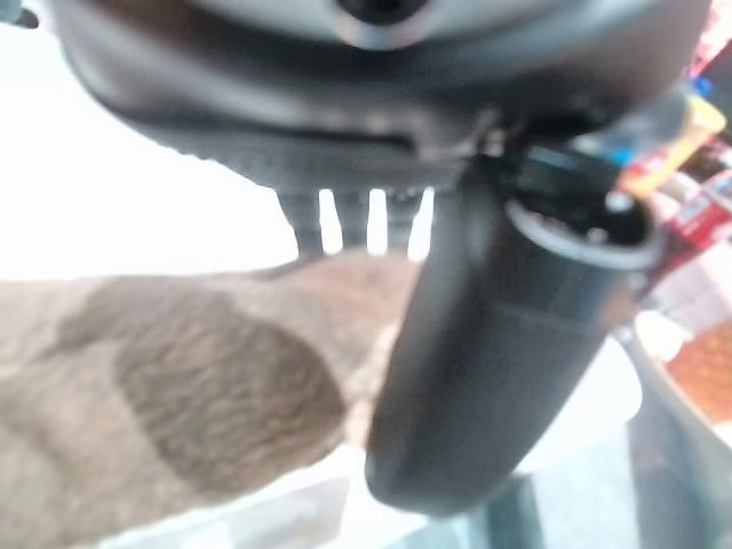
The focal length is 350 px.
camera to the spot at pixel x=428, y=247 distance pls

Approximately 6.8 centimetres.

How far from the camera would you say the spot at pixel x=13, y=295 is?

Approximately 9.2 centimetres.

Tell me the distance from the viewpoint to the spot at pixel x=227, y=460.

Approximately 9.0 centimetres.

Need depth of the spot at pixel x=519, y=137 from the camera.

Approximately 5.3 centimetres.

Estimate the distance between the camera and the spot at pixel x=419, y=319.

Approximately 6.9 centimetres.

